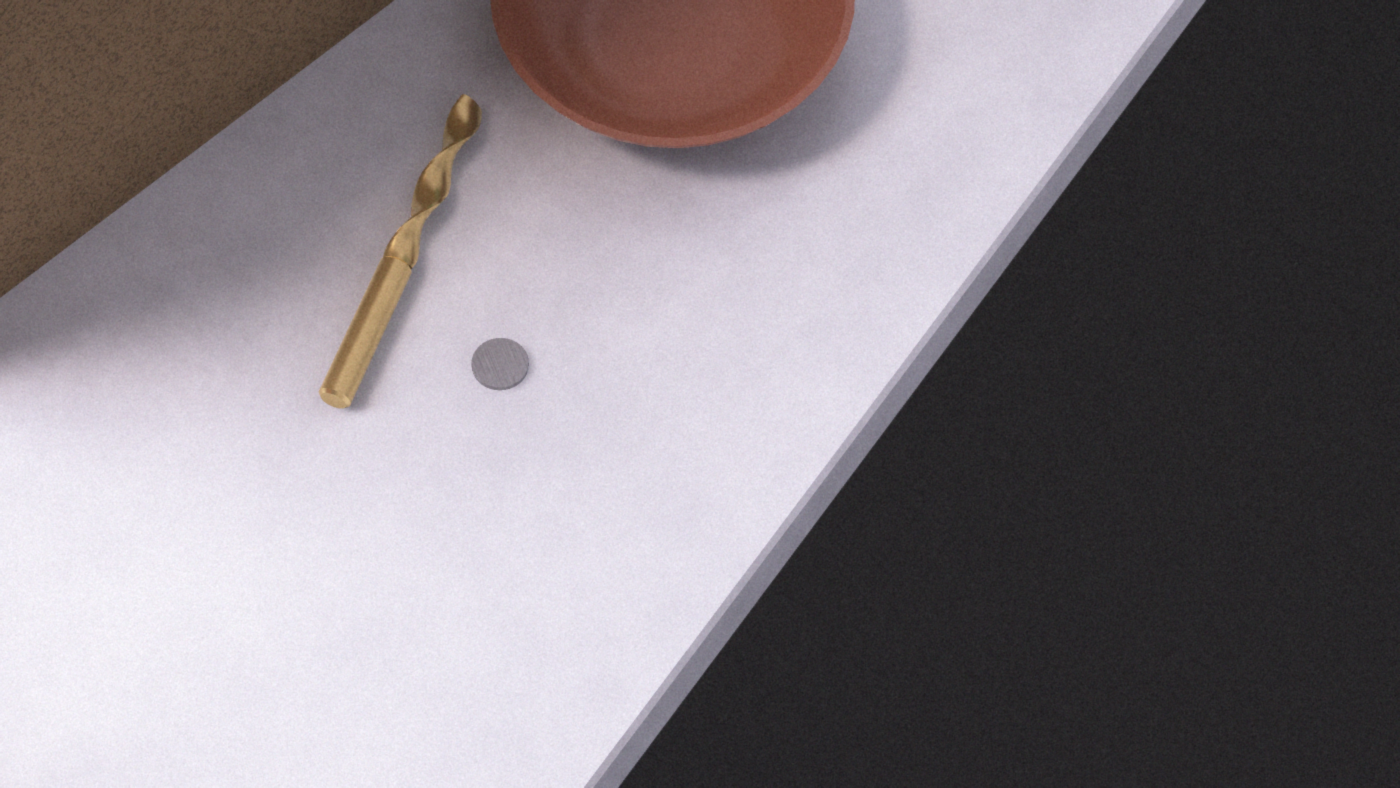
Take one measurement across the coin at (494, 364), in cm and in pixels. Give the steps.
Physical size ≈ 1.8 cm
Endpoints: (471, 364), (528, 364)
Size in pixels = 528 − 471 = 57 px
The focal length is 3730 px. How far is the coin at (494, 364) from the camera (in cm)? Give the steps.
Distance = focal length × physical size ÷ size in pixels = 3730 × 1.8 ÷ 57 = 117.8 cm
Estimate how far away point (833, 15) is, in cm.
123.3
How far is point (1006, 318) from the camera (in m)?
2.22
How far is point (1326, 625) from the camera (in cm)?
213.1
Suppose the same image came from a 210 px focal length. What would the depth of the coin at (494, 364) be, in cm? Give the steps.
Distance = focal length × physical size ÷ size in pixels = 210 × 1.8 ÷ 57 = 6.6 cm
